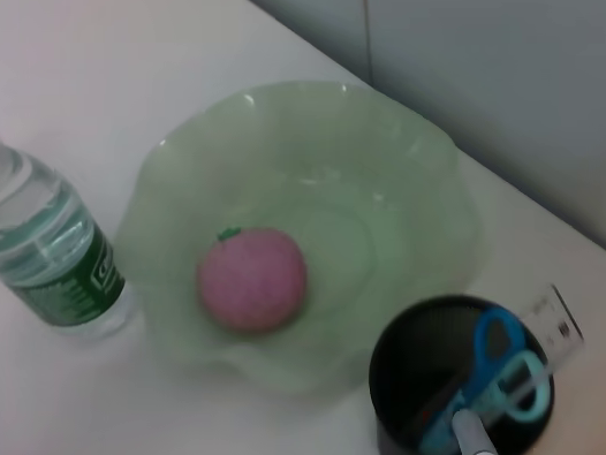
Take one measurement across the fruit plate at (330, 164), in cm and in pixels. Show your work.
Real span ≈ 21.8 cm
Opposite edges: (148, 323), (439, 129)
Span in pixels = √((439 − 148)² + (323 − 129)²) = 350 px
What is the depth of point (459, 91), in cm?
49.5
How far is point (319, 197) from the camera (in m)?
0.491
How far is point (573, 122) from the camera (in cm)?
43.0
